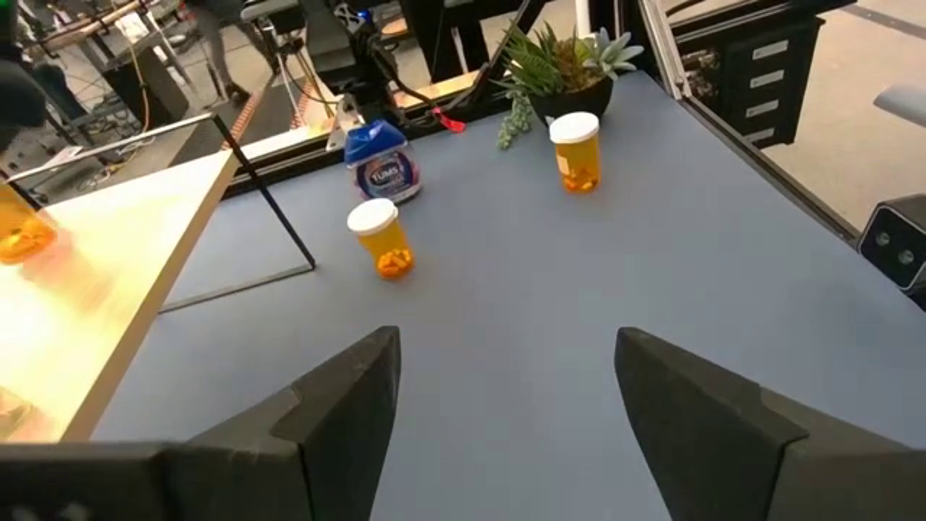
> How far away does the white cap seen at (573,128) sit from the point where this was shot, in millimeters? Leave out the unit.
438
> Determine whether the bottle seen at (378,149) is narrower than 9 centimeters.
yes
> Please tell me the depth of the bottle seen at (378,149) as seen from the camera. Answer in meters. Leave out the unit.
0.501
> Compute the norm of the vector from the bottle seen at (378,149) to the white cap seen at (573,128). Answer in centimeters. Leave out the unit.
20.5
